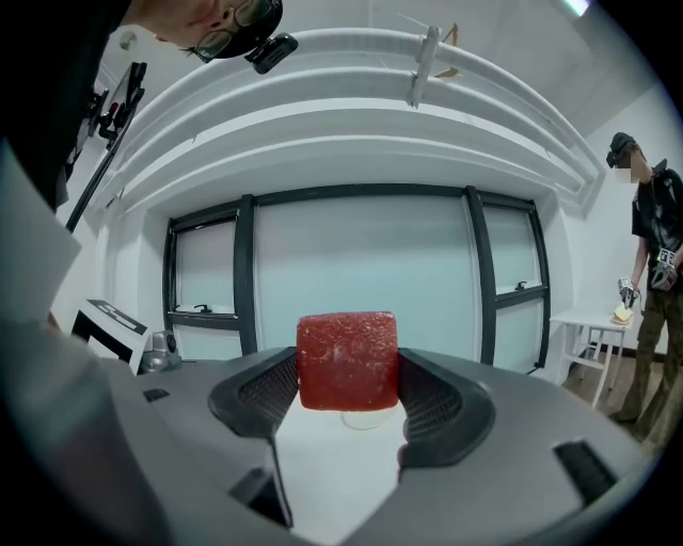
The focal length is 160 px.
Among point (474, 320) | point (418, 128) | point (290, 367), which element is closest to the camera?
point (290, 367)

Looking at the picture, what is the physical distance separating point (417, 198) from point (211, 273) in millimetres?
1647

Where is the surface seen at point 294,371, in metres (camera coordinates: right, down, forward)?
(-0.031, 0.061, 0.089)

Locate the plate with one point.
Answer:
[365, 418]

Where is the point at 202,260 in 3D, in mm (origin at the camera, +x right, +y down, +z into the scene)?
(-1149, -98, 1061)

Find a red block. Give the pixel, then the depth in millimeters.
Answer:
[348,359], 88 millimeters

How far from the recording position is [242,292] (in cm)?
92.3

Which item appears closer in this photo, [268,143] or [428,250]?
[268,143]

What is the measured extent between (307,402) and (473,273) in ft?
4.312

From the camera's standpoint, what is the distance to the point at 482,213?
36.57 inches

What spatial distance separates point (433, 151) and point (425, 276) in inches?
30.18

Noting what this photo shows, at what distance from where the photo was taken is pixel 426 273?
3.310 feet

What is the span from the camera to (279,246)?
1.050 meters

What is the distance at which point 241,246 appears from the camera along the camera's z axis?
3.115 feet

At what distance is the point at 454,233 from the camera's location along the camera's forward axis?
1.024 m

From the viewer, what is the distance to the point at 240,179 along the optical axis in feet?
2.643

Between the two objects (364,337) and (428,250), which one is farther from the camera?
(428,250)

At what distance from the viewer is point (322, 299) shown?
101.5cm

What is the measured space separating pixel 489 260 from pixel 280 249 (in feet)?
4.758
